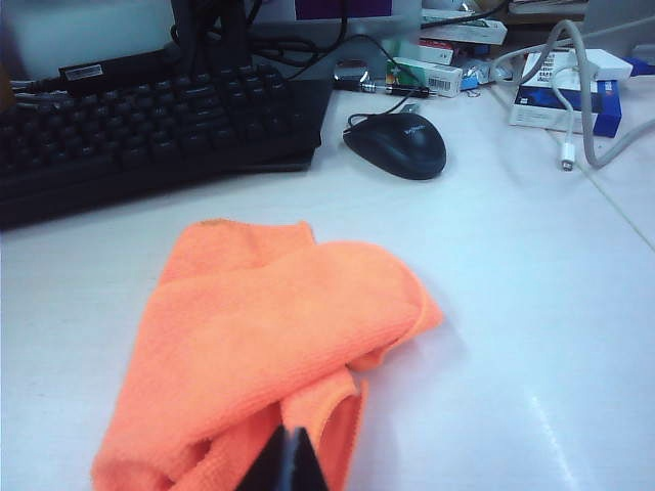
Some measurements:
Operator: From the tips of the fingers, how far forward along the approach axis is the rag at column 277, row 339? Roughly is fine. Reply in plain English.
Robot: In the pointing direction, the distance still to close between the jaws and the rag at column 277, row 339 is 11 cm.
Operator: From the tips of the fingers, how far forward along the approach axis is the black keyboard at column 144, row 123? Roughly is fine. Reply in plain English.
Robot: In the pointing direction, the distance still to close between the jaws and the black keyboard at column 144, row 123 is 34 cm.
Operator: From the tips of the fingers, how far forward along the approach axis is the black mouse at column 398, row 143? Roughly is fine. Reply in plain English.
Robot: In the pointing direction, the distance still to close between the jaws and the black mouse at column 398, row 143 is 32 cm.
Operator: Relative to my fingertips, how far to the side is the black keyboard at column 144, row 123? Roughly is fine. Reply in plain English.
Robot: Laterally, the black keyboard at column 144, row 123 lies away from the gripper tips by 16 cm left.
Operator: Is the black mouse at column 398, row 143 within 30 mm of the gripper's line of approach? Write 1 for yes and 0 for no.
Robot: 0
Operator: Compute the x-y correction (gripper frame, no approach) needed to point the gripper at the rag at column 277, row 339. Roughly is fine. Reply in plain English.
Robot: The alignment correction needed for the rag at column 277, row 339 in the gripper's frame is 2 cm left and 7 cm down.
